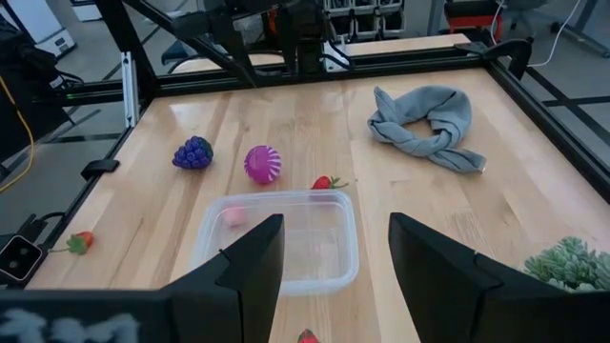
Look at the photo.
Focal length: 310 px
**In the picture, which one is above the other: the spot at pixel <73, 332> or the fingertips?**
the fingertips

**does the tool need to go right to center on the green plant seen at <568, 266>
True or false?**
true

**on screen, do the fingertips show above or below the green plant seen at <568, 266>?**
above

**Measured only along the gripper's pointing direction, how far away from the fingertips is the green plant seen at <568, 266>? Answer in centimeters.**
8.0

